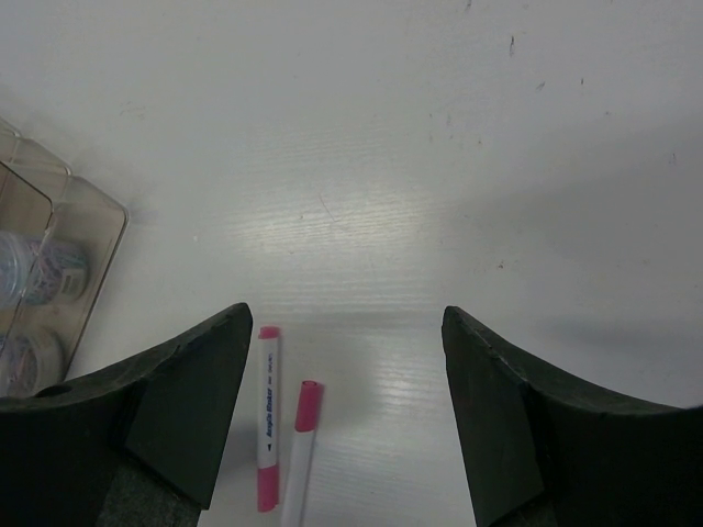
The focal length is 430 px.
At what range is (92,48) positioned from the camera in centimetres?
35.6

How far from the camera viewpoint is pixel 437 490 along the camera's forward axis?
25.1 cm

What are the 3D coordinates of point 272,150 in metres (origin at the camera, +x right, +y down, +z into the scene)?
(-0.059, -0.075, 0.292)

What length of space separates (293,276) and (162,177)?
0.14 metres

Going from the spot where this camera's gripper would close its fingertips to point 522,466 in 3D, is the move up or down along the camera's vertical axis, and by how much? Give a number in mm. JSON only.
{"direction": "down", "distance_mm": 17}

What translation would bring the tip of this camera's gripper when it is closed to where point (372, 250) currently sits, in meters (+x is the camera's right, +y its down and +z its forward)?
(0.013, -0.025, 0.117)

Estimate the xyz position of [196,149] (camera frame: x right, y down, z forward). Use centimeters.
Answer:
(-12.1, -8.2, 31.6)

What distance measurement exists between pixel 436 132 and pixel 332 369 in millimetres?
159

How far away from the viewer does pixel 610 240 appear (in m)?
0.22

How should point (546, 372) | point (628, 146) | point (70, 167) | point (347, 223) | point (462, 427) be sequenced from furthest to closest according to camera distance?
point (70, 167)
point (347, 223)
point (628, 146)
point (462, 427)
point (546, 372)

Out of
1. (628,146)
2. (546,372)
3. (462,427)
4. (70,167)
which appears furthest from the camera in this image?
(70,167)

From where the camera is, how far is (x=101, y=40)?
1.156 ft

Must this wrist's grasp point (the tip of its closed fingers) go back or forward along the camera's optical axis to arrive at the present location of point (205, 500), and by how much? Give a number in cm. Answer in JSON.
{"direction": "back", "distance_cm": 4.0}

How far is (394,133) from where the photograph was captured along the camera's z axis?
0.26 meters

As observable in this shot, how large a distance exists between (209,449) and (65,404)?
0.05 metres

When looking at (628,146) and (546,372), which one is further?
(628,146)

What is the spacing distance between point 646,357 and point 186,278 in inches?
11.58

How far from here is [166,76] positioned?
327mm

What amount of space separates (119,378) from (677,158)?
248 millimetres

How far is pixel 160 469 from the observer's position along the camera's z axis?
0.279 ft

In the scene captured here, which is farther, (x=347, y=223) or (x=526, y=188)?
(x=347, y=223)

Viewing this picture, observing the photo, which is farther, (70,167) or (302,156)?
(70,167)

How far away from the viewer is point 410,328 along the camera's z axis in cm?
25.7

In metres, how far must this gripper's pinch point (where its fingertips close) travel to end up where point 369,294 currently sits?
0.12

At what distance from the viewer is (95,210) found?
1.159 feet

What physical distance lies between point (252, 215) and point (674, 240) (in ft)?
0.81

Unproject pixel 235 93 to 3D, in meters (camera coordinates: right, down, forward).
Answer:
(-0.088, -0.118, 0.303)
